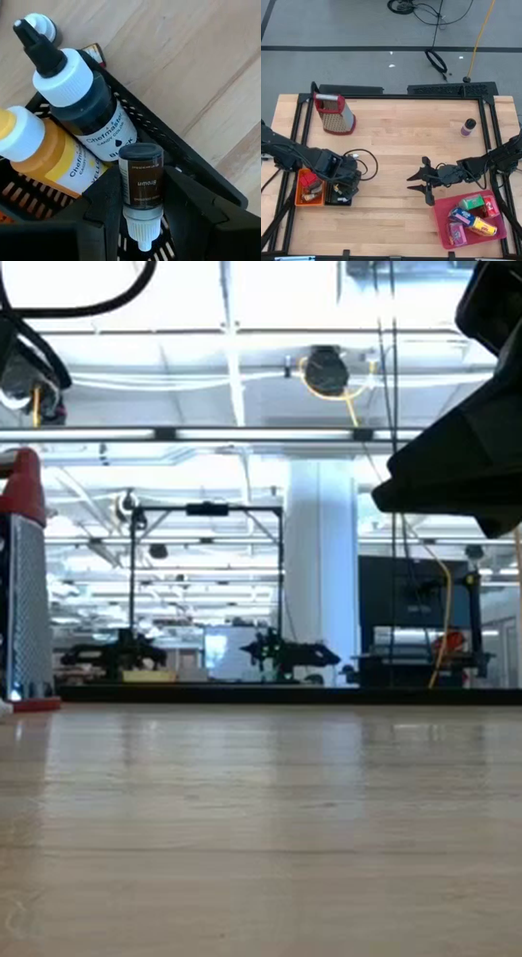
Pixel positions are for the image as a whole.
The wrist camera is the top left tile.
- Are the gripper fingertips closer than 0.4 inches to the small brown-labelled bottle at [141, 181]? Reply YES or NO.
= NO
